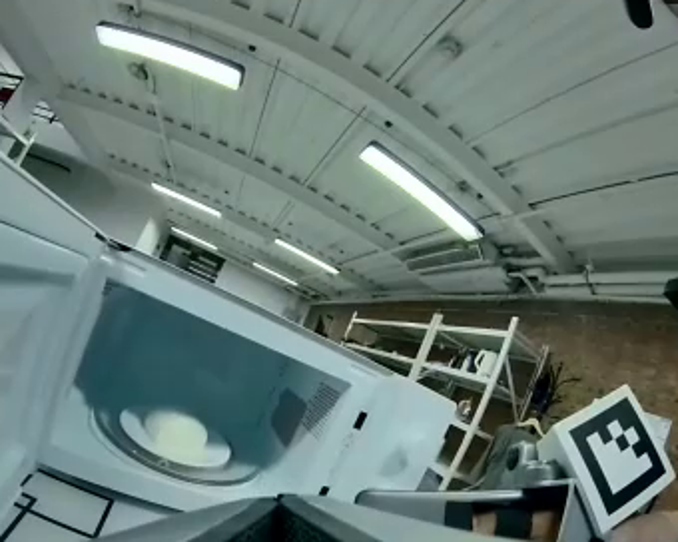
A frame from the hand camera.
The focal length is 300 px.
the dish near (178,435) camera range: 1 ft
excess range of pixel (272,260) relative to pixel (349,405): 15 ft
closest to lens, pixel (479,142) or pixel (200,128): pixel (479,142)
